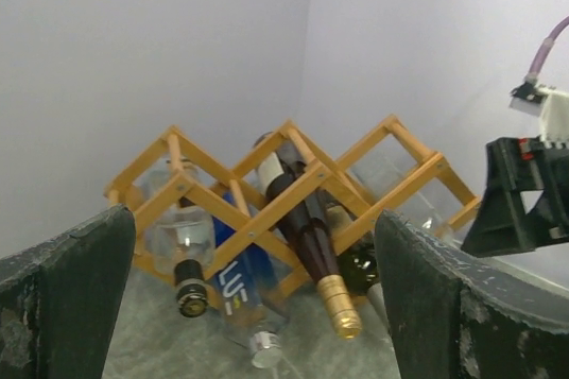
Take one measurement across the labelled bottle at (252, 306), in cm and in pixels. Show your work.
Physical span ≈ 7.3 cm
Opposite edges: (221, 313), (284, 301)
Span in the image = √((284 − 221)² + (313 − 301)²) = 64 px
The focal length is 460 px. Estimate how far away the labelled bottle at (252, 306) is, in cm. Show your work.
Depth = focal length × physical span ÷ span in the image = 460 × 7.3 ÷ 64 = 52.5 cm
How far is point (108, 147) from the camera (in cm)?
62.7
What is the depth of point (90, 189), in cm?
62.8
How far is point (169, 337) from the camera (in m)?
0.58
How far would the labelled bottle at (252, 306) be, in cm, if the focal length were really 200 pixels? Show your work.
Depth = focal length × physical span ÷ span in the image = 200 × 7.3 ÷ 64 = 22.8 cm
